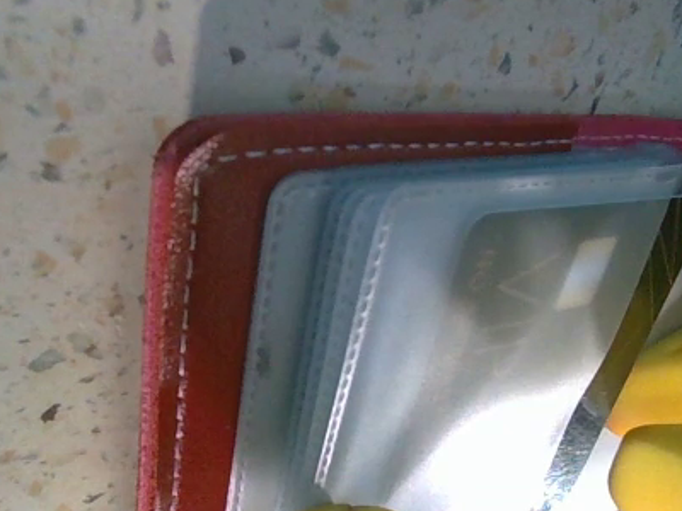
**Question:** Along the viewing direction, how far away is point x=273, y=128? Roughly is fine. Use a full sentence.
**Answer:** In camera coordinates, point x=273, y=128 has a depth of 6 centimeters.

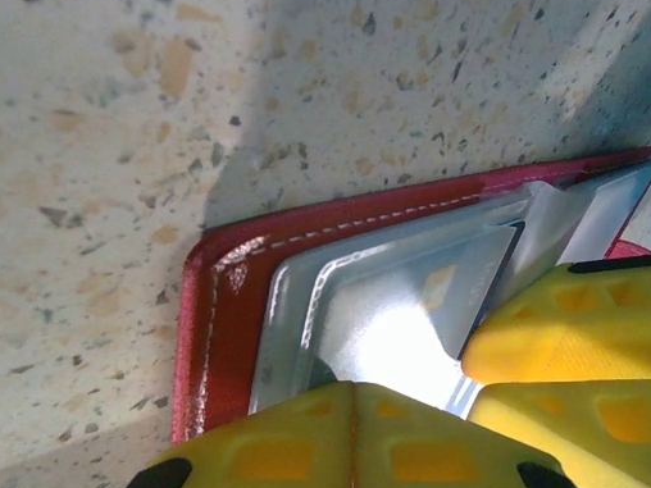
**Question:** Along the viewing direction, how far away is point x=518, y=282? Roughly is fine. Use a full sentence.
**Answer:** In camera coordinates, point x=518, y=282 has a depth of 12 centimeters.

